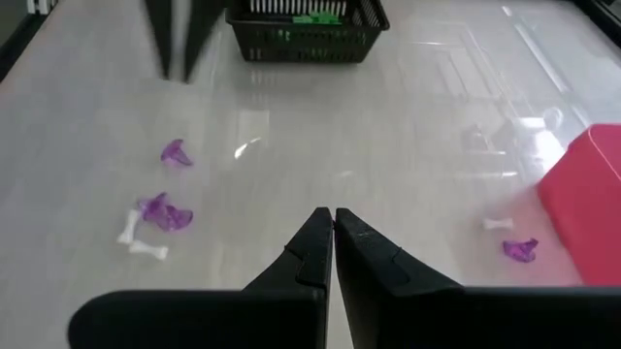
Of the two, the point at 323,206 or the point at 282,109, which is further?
the point at 282,109

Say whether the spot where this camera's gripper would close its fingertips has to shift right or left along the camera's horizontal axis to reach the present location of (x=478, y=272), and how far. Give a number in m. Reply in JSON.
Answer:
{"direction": "right", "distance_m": 0.113}

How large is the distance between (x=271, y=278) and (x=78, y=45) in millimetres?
384

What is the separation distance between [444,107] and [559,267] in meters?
0.17

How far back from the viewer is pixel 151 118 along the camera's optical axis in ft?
0.91

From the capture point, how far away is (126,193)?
235mm

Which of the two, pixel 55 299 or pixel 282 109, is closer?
pixel 55 299

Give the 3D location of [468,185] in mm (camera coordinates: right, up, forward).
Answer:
(138, -12, 272)

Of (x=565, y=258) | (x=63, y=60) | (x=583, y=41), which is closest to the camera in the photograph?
(x=565, y=258)

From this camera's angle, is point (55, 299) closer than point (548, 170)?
Yes

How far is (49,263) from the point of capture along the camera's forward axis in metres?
0.20

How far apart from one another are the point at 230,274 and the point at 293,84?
7.74 inches

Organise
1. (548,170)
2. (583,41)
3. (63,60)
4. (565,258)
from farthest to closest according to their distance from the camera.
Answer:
(583,41)
(63,60)
(548,170)
(565,258)

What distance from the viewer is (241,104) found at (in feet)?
0.98

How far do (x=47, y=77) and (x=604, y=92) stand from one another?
1.972 ft

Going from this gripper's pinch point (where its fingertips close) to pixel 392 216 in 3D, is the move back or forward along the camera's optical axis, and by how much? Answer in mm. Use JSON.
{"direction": "forward", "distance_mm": 138}

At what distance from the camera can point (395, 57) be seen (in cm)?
36.7

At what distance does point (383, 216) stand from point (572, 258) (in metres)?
0.15

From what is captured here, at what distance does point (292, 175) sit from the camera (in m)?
0.26

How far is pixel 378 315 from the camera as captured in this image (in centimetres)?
6.4

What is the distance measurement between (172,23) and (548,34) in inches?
19.82

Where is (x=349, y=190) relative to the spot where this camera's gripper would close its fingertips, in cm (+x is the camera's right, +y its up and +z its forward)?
(2.3, 0.4, 14.7)

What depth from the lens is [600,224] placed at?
0.22 metres

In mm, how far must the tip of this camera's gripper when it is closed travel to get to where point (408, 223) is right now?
153

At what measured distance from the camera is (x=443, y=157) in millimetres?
287

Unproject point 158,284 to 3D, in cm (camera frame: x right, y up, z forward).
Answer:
(-9.6, -7.2, 20.1)

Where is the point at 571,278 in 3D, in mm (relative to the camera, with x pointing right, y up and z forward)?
(195, -79, 233)
